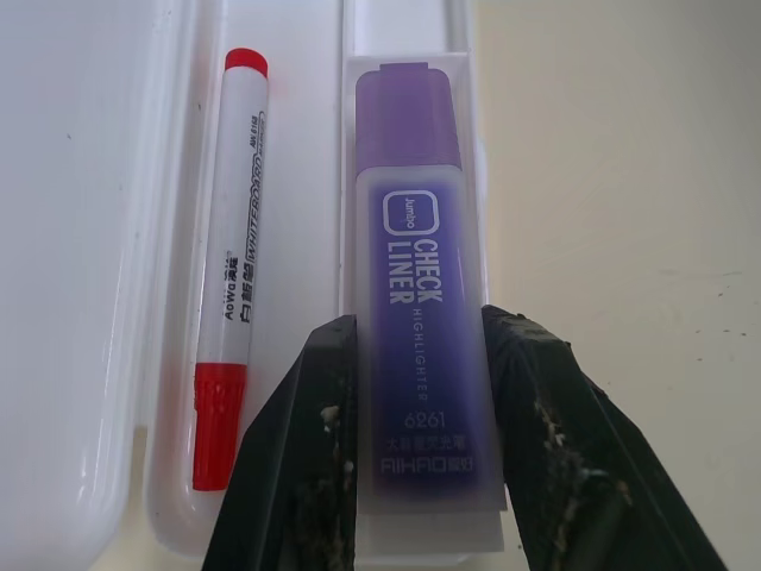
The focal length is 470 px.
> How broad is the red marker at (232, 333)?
1.4 centimeters
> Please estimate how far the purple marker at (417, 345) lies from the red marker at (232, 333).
7.2 centimeters
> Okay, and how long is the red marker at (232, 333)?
13.3 centimeters
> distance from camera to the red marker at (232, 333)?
13.5 centimeters
